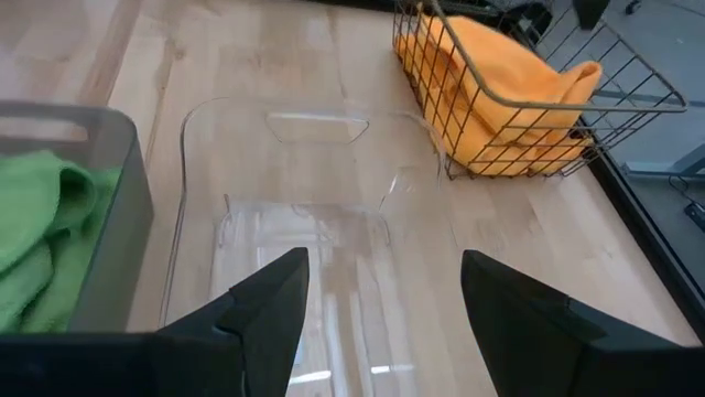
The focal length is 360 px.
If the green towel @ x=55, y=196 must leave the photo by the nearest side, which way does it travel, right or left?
left
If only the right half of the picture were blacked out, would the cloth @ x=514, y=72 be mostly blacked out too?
yes
